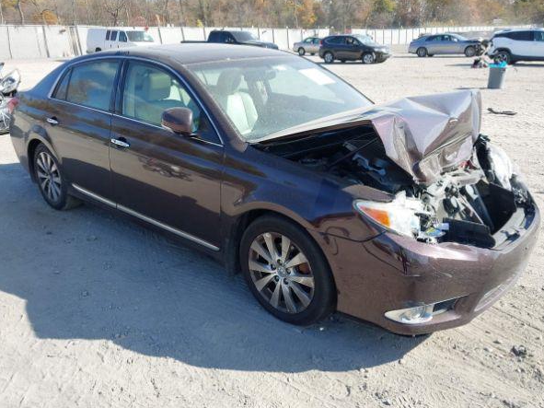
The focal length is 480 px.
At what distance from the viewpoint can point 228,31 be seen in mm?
27213

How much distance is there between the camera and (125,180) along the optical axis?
4126 mm

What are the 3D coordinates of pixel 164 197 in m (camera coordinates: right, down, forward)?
(-0.86, -0.05, 3.82)

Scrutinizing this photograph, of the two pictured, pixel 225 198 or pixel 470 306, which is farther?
pixel 225 198

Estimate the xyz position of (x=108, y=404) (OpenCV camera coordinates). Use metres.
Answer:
(-0.91, 1.12, 2.67)

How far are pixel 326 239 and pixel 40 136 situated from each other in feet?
12.0

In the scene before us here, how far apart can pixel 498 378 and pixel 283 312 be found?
53.4 inches

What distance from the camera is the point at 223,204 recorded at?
11.2 ft

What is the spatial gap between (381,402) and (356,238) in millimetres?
907

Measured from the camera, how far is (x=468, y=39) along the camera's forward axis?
3070cm

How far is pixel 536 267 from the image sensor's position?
3.97m

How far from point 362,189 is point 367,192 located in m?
0.04

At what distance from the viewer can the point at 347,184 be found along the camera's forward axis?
289 cm

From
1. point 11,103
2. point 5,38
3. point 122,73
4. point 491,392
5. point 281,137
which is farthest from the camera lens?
point 5,38

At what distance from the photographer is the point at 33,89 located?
5320 mm

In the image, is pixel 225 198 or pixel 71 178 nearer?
pixel 225 198

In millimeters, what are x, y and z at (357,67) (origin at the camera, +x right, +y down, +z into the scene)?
(4479, -7133, 25284)

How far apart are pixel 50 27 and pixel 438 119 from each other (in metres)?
44.7

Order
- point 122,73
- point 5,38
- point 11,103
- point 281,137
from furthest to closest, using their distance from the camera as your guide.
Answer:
point 5,38
point 11,103
point 122,73
point 281,137

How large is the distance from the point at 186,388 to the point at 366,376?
106 centimetres

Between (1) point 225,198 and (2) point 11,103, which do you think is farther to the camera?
(2) point 11,103

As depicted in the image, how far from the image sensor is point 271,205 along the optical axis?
3094mm

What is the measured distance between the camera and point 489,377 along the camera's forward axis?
283cm
